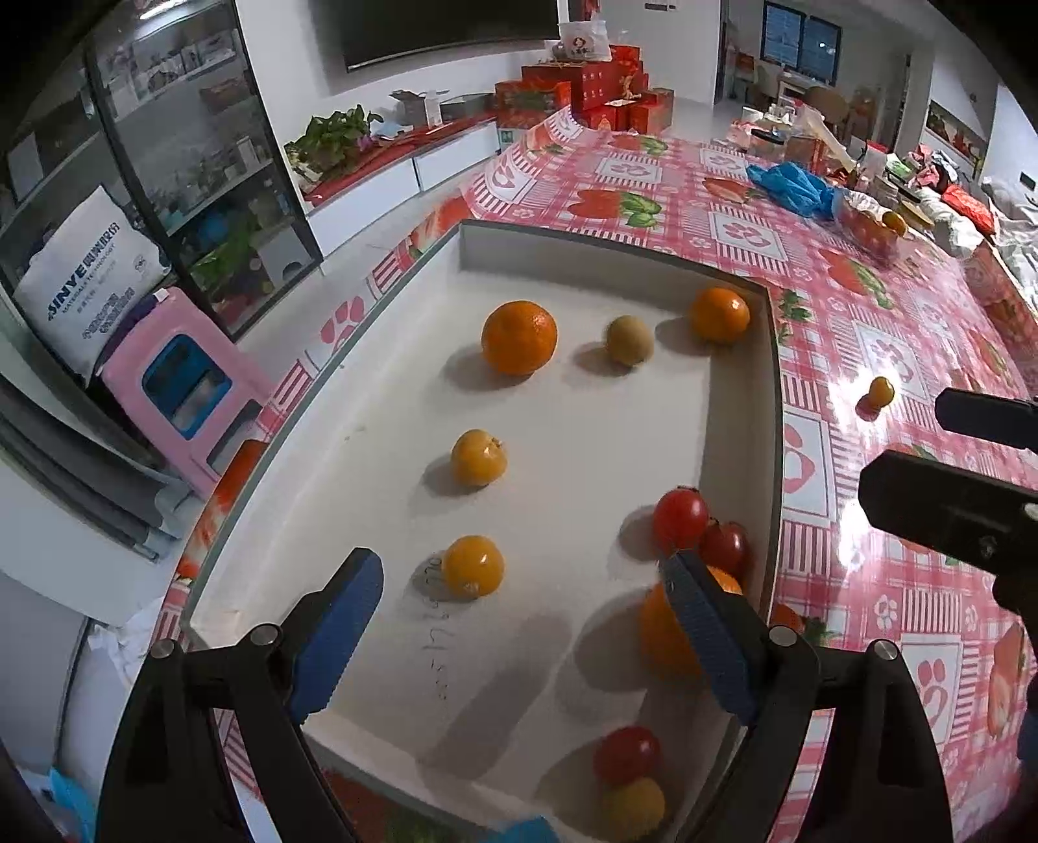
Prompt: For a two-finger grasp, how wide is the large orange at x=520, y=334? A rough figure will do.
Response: about 4 cm

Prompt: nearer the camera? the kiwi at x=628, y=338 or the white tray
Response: the white tray

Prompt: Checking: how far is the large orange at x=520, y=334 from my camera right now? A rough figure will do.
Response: about 19 cm

